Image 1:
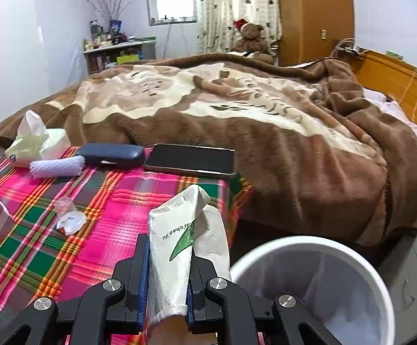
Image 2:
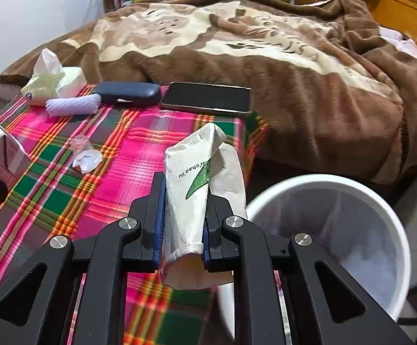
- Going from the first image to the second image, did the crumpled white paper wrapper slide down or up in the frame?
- Up.
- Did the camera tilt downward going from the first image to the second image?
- Yes.
